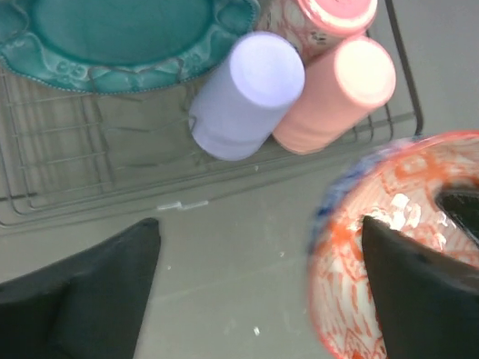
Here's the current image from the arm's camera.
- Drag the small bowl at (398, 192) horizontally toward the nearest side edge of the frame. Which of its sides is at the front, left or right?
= right
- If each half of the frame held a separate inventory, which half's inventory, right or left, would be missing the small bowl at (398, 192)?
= left
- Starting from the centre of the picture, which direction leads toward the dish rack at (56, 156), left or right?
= left
